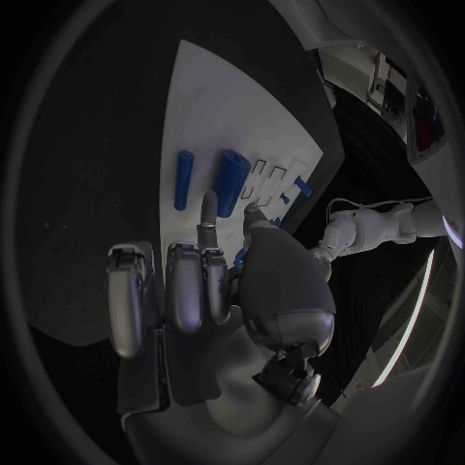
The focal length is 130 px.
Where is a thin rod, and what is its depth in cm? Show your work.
Location: (182, 178)
Opposite edges: (181, 210), (186, 152)
Span in the image = √((186 − 181)² + (210 − 152)²) = 58 px
Physical span ≈ 5.0 cm
Distance from the camera = focal length × physical span ÷ span in the image = 130 × 5.0 ÷ 58 = 11.2 cm
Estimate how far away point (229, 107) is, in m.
0.102
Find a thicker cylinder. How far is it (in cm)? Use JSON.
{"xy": [230, 183], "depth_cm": 13.1}
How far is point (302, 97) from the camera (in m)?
0.134
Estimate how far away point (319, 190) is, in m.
0.482
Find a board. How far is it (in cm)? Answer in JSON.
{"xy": [242, 108], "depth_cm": 11.0}
